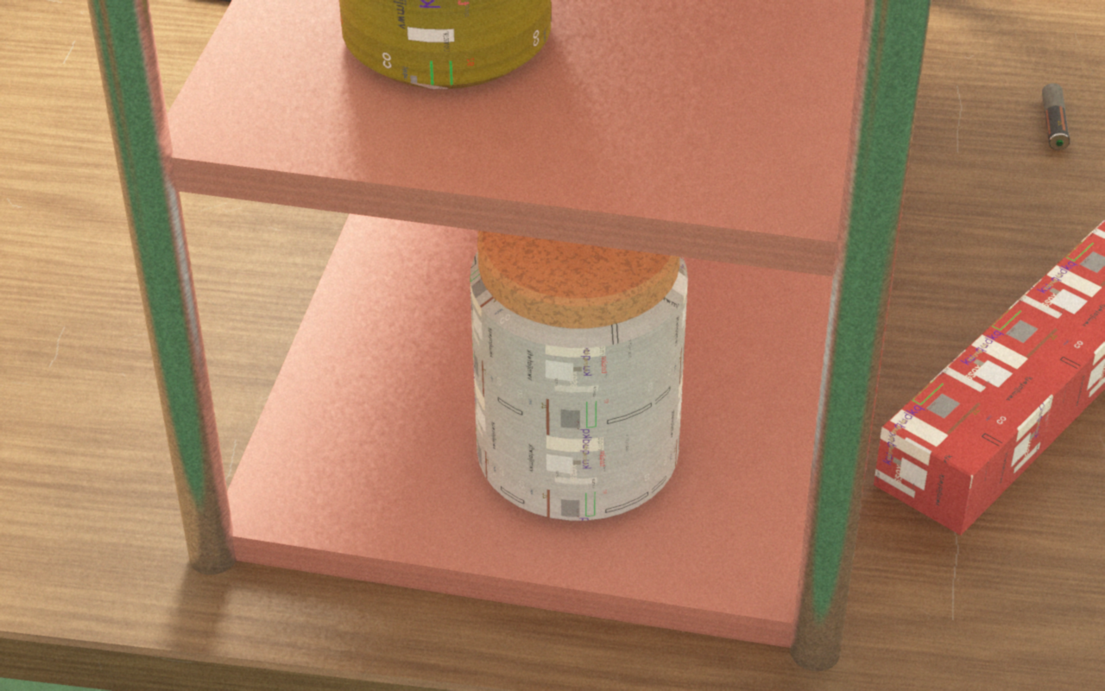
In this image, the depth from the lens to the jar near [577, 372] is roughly 0.79 meters.
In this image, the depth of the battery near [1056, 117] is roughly 1.06 meters.
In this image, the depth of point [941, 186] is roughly 1.04 meters.
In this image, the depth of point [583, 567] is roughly 0.83 meters.
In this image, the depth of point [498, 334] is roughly 0.79 meters.
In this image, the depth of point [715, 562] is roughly 0.84 meters.
